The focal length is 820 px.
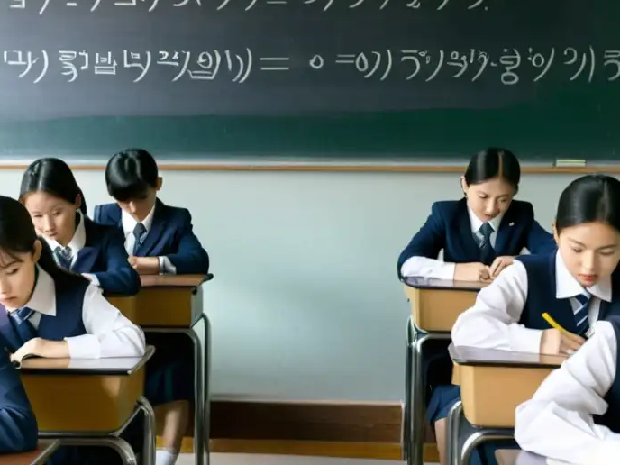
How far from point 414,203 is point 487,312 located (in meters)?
1.46

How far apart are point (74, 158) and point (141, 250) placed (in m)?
0.58

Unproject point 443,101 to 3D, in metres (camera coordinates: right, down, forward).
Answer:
(0.57, -0.56, 3.53)

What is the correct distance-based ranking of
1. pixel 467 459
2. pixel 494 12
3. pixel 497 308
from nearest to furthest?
pixel 467 459 → pixel 497 308 → pixel 494 12

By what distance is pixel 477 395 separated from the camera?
6.22ft

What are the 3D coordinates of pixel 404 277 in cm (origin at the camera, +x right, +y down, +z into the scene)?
(34, 16, 303)

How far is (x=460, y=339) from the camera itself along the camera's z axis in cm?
211

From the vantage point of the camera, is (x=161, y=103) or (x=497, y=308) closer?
(x=497, y=308)

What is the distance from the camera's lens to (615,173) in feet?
11.5

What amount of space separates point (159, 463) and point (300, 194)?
1.29 meters

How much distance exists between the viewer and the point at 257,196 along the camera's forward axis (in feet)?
11.9

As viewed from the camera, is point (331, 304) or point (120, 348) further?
point (331, 304)

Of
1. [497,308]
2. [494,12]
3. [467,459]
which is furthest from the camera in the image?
[494,12]

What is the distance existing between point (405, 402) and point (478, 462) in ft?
4.61

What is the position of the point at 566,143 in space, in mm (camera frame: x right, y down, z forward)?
(1085, -377, 3514)

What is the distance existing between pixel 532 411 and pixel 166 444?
1.86m

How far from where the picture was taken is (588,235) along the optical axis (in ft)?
6.75

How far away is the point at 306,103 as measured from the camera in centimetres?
355

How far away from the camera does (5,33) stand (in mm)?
3584

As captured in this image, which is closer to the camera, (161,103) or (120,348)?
(120,348)

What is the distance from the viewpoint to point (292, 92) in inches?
140

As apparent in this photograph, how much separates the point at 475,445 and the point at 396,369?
1.86 metres

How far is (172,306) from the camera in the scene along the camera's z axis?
2.86 metres
